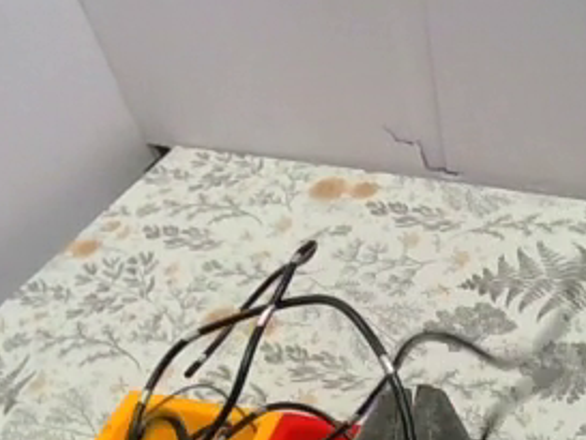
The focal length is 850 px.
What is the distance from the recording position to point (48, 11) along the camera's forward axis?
95.0cm

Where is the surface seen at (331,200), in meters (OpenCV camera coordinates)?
(0.041, -0.018, 0.865)

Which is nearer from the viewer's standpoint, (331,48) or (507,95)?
(507,95)

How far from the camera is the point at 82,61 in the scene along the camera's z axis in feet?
3.257

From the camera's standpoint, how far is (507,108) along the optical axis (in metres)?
0.767

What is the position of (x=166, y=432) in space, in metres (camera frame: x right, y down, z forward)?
(-0.085, 0.146, 0.586)

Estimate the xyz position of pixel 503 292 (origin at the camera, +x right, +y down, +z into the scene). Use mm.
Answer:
(176, 61, 689)

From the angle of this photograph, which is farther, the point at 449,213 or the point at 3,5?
the point at 3,5

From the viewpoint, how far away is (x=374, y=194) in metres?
0.855

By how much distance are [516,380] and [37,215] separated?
578mm

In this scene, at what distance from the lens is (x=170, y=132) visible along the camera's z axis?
3.435 feet

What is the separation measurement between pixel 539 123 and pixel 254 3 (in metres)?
0.303

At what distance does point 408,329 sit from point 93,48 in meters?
0.528

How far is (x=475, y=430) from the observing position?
583mm

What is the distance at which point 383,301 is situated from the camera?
28.33 inches

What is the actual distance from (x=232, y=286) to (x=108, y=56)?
1.210 feet

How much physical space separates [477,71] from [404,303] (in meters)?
0.223

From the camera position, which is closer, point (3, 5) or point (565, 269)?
point (565, 269)

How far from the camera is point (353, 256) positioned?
0.783 m

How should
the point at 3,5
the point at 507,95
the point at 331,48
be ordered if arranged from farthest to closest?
the point at 3,5 > the point at 331,48 > the point at 507,95

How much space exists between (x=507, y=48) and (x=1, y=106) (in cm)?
51.3

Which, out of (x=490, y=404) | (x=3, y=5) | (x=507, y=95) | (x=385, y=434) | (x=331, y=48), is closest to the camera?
(x=385, y=434)

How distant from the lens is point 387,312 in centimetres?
70.8
